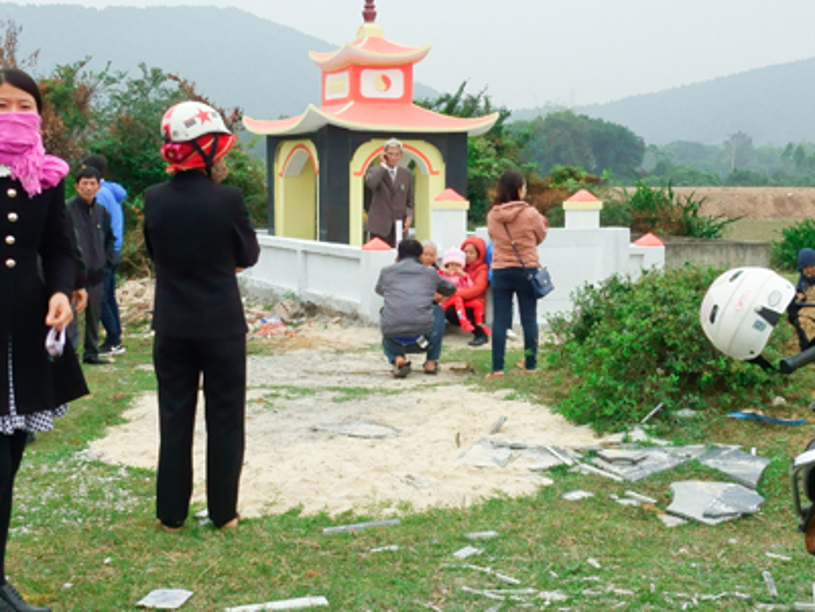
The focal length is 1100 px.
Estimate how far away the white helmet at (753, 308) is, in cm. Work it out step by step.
Edges: (768, 268), (720, 352)
Real size ≈ 25.4 cm
Apparent size = √((768 - 720)² + (352 - 268)²) = 97 px
Distance = focal length × real size / apparent size = 1100 × 25.4 / 97 = 288.0 cm
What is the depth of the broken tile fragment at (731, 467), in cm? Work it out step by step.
Edges: (707, 450), (761, 477)
Real size ≈ 33.7 cm
Apparent size = √((761 - 707)² + (477 - 450)²) = 60 px
Distance = focal length × real size / apparent size = 1100 × 33.7 / 60 = 617.8 cm
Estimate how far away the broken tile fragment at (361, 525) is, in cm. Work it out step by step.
Edges: (322, 532), (400, 521)
Real size ≈ 36.2 cm
Apparent size = √((400 - 322)² + (532 - 521)²) = 79 px
Distance = focal length × real size / apparent size = 1100 × 36.2 / 79 = 504.1 cm
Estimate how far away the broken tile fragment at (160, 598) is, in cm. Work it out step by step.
Edges: (139, 599), (189, 599)
Real size ≈ 17.9 cm
Apparent size = 189 - 139 = 50 px
Distance = focal length × real size / apparent size = 1100 × 17.9 / 50 = 393.8 cm
